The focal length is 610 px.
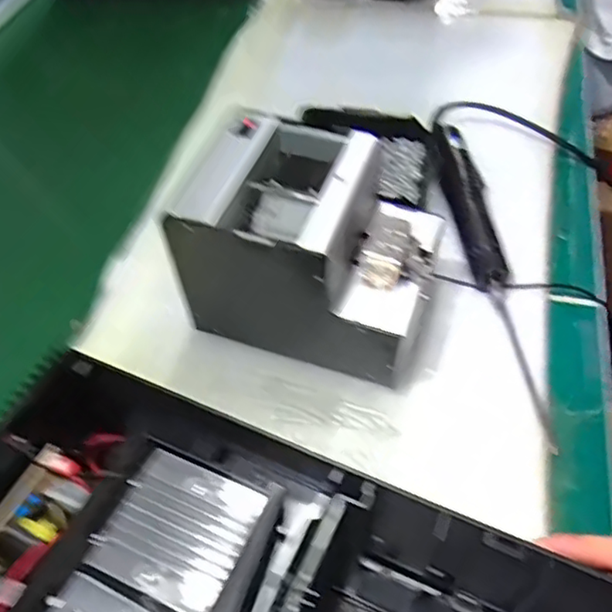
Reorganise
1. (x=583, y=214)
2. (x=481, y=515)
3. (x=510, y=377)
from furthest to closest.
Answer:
(x=583, y=214) → (x=510, y=377) → (x=481, y=515)

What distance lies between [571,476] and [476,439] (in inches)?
2.79

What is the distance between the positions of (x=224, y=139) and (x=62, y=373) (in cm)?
21.9

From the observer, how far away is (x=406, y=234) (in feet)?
1.529

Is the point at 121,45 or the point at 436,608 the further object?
the point at 121,45

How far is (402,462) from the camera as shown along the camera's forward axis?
454 mm

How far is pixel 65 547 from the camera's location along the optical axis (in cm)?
32.9

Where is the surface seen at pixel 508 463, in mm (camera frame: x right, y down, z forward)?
(148, 115, 449)

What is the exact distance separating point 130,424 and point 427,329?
260 millimetres

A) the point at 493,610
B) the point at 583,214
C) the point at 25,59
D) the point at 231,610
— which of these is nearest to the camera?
the point at 231,610

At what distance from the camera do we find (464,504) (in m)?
0.437

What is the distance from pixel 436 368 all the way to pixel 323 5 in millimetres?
585

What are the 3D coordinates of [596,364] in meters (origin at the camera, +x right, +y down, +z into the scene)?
(0.241, 0.048, 0.507)

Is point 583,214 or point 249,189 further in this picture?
point 583,214

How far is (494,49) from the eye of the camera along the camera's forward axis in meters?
0.793

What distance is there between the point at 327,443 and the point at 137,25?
0.725 meters

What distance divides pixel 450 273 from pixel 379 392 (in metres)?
0.138

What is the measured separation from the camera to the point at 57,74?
33.95 inches

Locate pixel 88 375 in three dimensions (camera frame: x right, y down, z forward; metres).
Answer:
(-0.127, 0.041, 0.359)

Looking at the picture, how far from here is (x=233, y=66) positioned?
757mm

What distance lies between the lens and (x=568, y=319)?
532 mm

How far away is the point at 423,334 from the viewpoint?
1.688 ft
